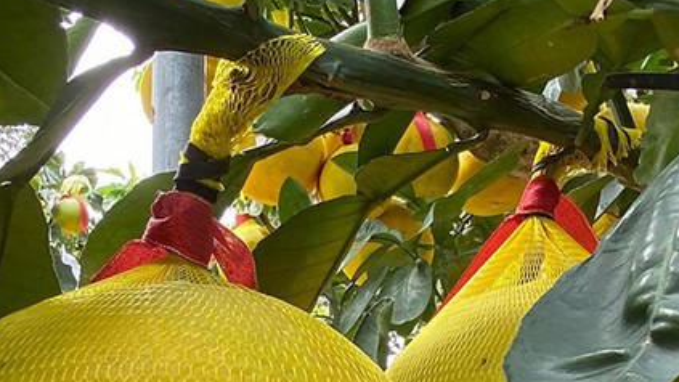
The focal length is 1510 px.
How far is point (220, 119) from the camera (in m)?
0.519
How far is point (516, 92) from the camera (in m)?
0.640
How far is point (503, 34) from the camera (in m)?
0.626
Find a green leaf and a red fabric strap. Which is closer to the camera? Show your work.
Green leaf: at (674, 270), depth ≈ 42.7 cm
Red fabric strap: at (185, 239), depth ≈ 52.2 cm
Compare the depths: 42.7 < 52.2
Closer: green leaf
